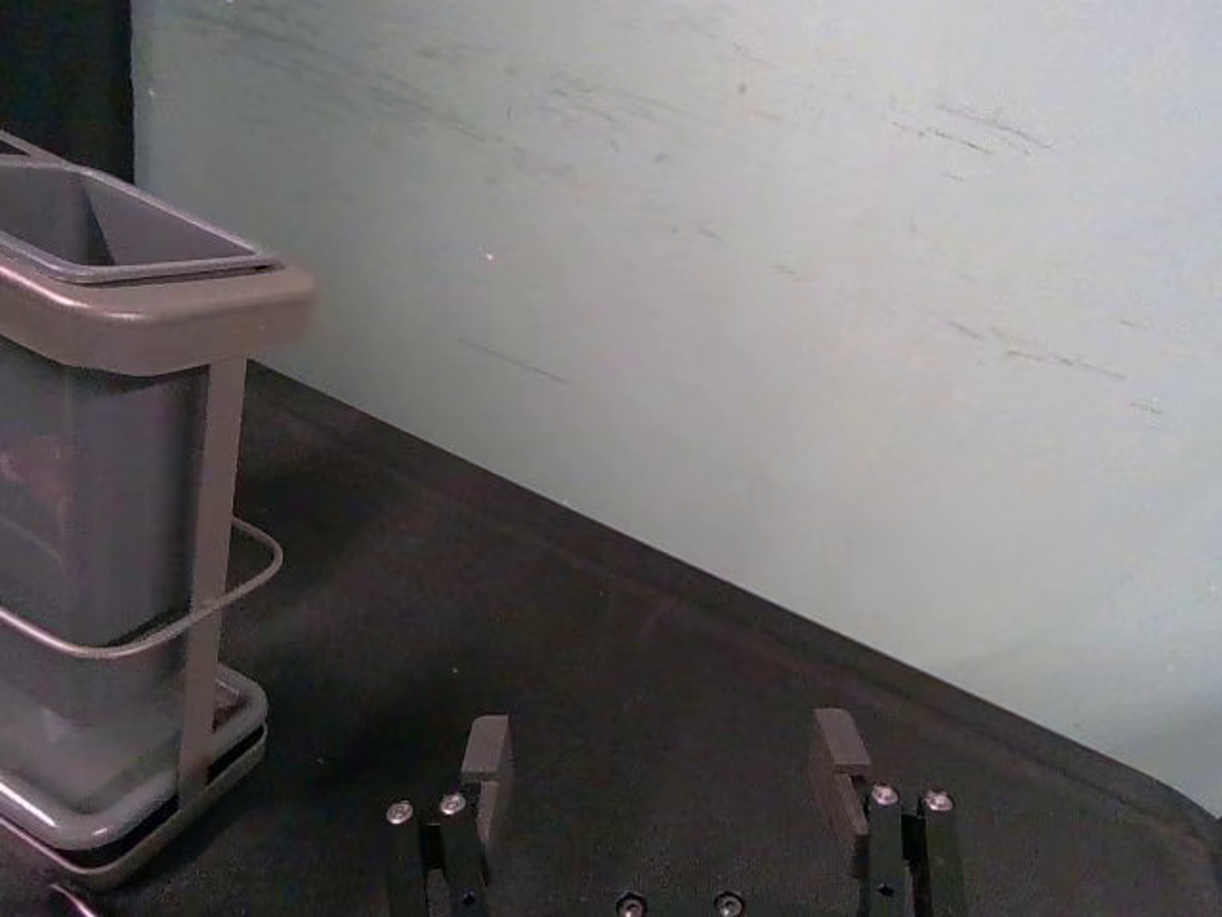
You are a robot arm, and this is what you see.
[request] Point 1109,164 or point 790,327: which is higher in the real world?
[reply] Point 1109,164.
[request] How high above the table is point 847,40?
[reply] 28.1 cm.
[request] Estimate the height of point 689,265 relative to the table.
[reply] 7.8 cm.
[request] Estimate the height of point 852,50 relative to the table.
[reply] 27.7 cm.
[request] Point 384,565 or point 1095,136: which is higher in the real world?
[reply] Point 1095,136.
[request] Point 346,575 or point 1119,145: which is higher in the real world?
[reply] Point 1119,145.
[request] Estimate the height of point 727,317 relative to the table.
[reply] 5.1 cm.
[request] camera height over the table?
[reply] 31.5 cm.
